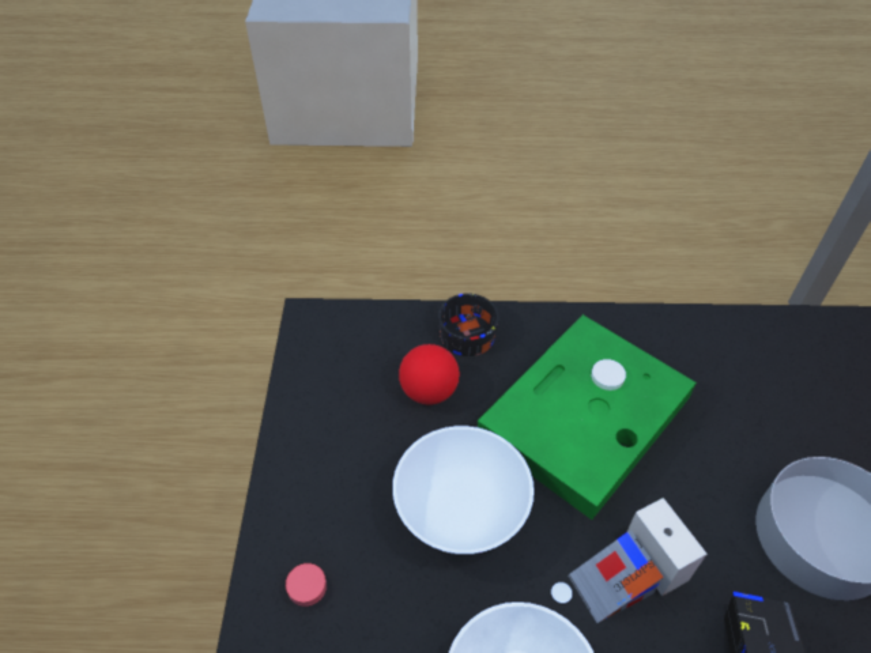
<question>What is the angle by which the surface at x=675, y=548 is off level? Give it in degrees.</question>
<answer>1</answer>
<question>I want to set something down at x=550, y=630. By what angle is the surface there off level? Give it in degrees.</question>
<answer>57</answer>
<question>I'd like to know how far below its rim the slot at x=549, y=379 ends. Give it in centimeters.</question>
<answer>0.5</answer>
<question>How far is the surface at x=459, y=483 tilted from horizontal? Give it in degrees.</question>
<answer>2</answer>
